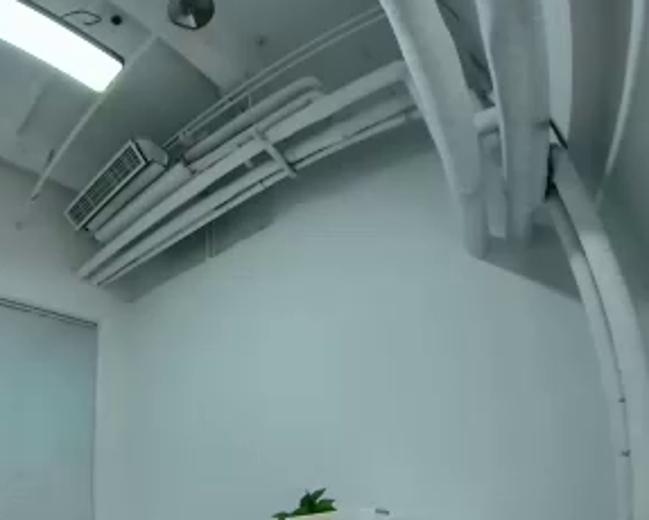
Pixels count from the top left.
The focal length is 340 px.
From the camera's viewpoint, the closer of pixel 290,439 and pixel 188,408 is pixel 290,439.
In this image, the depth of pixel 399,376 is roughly 1.64 m.
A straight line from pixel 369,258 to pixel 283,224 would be 0.66 m long.
